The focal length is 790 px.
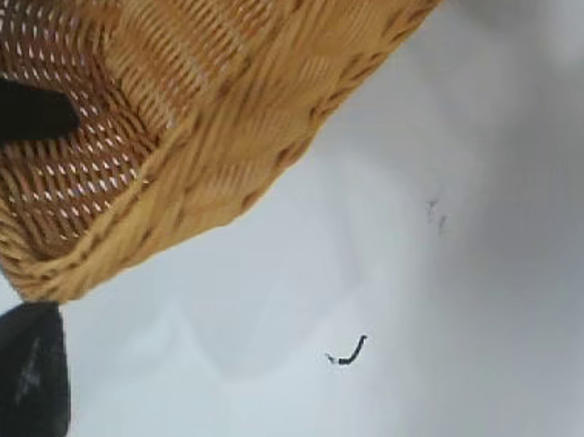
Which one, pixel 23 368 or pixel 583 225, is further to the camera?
pixel 583 225

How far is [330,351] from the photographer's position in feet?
1.219

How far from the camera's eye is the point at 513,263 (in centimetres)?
32.5

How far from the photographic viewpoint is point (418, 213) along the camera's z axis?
13.57 inches

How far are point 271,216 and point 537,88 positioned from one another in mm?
138

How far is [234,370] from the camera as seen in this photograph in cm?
40.4

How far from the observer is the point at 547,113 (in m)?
0.318

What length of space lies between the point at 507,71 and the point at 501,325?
0.104 meters

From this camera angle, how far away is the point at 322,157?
37.2 centimetres

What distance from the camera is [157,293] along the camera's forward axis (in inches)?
17.07

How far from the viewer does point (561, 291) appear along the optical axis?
1.025ft

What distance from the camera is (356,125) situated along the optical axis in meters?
0.361

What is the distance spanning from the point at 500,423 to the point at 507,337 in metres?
0.034

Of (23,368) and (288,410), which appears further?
(288,410)

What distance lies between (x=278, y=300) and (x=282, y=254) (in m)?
0.022

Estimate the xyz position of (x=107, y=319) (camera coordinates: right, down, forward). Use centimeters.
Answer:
(-10.2, 5.5, 45.8)

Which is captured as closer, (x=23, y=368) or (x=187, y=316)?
(x=23, y=368)

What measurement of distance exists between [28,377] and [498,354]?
24.8 cm

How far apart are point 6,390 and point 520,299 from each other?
0.251 m

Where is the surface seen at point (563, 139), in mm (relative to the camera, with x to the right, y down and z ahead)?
(108, -32, 314)

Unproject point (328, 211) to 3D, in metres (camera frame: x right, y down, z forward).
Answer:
(0.017, -0.004, 0.369)
